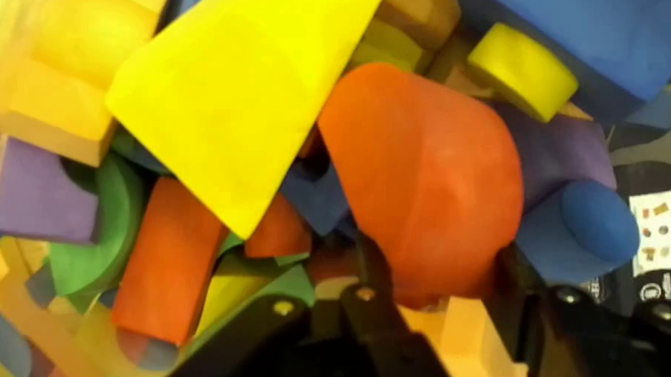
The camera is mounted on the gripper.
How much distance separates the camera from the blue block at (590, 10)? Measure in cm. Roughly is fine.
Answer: Roughly 17 cm.
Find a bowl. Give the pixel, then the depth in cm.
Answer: No bowl in view, so I can't say.
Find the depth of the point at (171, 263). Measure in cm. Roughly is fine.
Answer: Roughly 25 cm.
